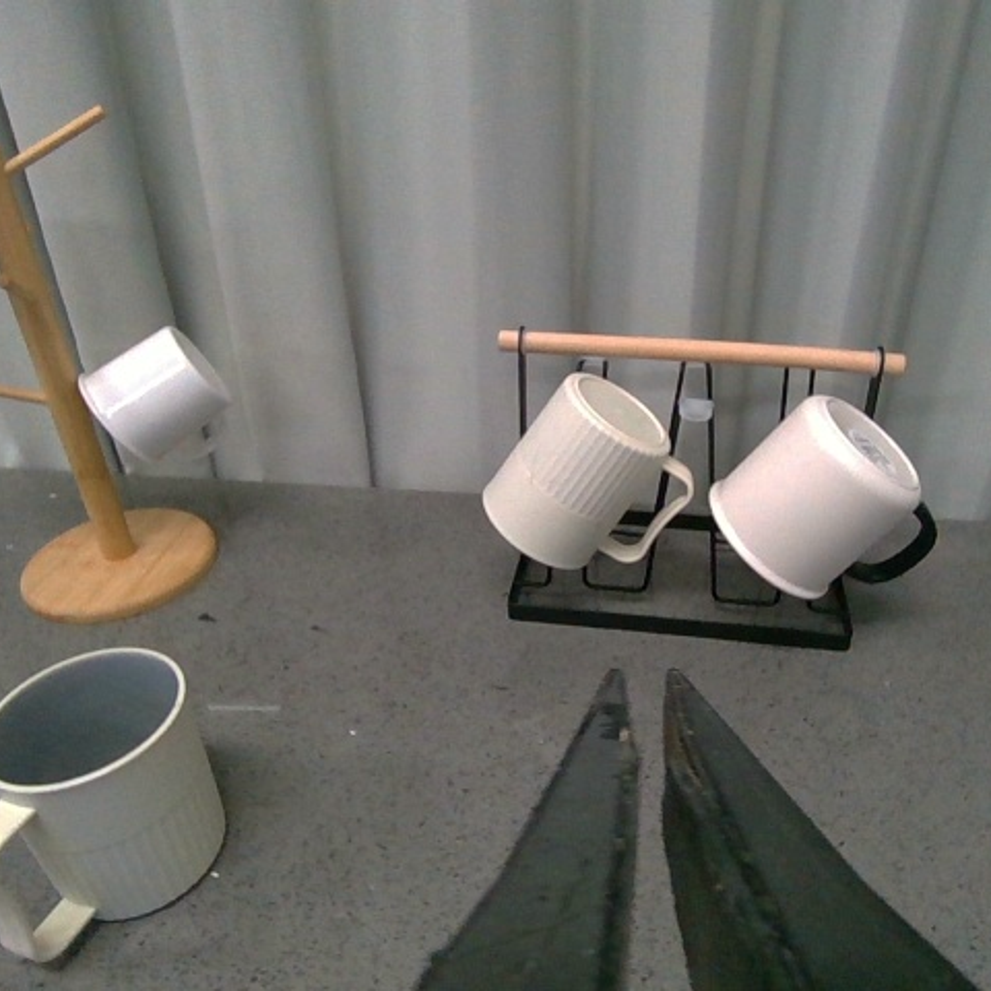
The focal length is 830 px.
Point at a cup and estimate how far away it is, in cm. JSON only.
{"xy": [139, 806], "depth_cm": 33.4}
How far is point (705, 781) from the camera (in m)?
0.078
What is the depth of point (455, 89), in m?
0.536
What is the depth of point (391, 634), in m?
0.538
